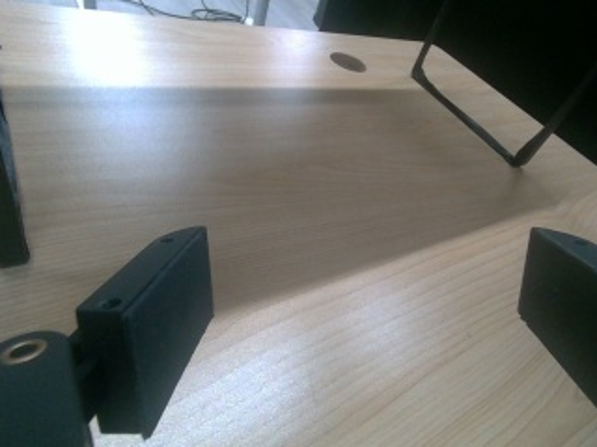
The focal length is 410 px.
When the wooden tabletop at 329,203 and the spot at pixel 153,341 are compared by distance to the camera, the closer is the spot at pixel 153,341.
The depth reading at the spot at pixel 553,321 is eight centimetres.
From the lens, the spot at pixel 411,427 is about nineteen centimetres away.
